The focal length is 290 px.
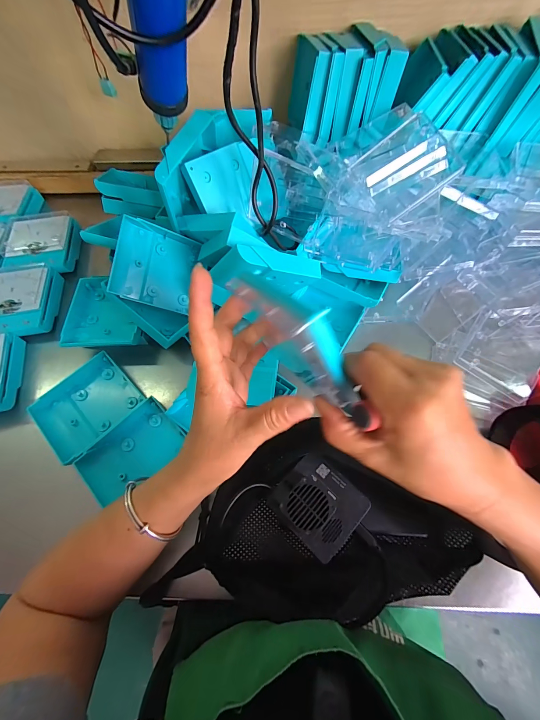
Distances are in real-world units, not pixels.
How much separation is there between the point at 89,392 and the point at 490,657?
1.264m

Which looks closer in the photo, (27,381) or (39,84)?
(27,381)

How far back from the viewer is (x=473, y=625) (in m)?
0.868

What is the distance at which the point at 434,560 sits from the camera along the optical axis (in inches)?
12.12

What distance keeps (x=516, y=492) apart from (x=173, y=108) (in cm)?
41.4

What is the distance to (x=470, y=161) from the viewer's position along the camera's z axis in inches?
16.91

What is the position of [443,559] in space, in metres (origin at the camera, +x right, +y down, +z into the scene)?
(0.182, 0.209, 0.306)

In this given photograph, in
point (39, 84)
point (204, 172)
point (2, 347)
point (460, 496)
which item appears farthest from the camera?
point (39, 84)

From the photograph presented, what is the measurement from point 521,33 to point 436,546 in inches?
25.09

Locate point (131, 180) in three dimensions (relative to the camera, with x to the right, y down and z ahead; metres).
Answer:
(-0.240, -0.310, 0.506)

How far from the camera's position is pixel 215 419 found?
0.202m

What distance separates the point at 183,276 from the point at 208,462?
0.296 m

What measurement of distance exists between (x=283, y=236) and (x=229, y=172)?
4.04 inches

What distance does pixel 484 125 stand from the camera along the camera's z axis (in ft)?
1.314

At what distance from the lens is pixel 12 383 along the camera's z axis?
39.4cm

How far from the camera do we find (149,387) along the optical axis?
40.4 cm

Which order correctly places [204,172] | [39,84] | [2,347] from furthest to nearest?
[39,84] > [2,347] > [204,172]

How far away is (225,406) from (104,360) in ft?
0.937

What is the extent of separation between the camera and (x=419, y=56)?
1.361ft

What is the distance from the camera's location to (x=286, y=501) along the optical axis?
275 mm

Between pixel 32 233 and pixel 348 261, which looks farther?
pixel 32 233

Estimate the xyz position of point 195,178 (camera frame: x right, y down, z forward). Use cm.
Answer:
(-9.0, -22.0, 35.6)
